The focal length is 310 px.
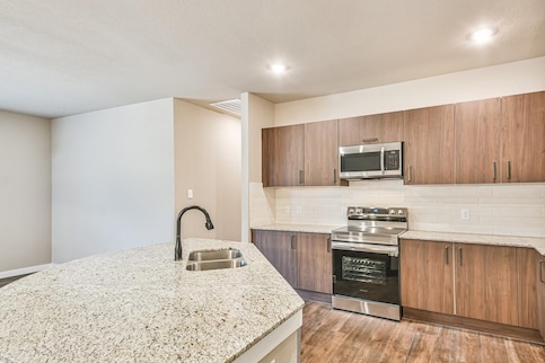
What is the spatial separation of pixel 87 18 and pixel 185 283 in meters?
2.11

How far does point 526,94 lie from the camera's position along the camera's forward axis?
2.60m

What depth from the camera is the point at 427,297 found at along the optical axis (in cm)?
283

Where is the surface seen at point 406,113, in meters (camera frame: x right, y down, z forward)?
(1.45, -0.73, 3.23)

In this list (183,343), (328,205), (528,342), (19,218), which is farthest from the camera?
(19,218)

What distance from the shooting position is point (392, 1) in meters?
2.03

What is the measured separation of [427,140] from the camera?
310cm

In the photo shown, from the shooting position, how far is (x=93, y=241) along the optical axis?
508 cm

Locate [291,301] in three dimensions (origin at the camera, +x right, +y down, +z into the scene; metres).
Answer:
(0.08, 0.48, 1.22)

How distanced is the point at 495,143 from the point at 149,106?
4.28 metres

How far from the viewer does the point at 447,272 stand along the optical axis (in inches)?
108

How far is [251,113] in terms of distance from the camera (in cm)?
405

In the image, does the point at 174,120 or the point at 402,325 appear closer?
the point at 402,325

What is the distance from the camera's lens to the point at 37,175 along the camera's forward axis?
5494 millimetres

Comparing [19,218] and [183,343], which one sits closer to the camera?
[183,343]

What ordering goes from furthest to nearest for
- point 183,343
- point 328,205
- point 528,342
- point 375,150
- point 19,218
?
point 19,218 → point 328,205 → point 375,150 → point 528,342 → point 183,343

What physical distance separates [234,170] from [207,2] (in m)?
3.31

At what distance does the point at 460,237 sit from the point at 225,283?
2419 millimetres

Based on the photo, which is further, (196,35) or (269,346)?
(196,35)

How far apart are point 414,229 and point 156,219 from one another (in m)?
3.38

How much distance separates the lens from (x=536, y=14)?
6.89ft

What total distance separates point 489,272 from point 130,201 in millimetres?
4547

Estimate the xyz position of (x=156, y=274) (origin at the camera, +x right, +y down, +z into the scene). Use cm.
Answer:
(-60, 49, 165)
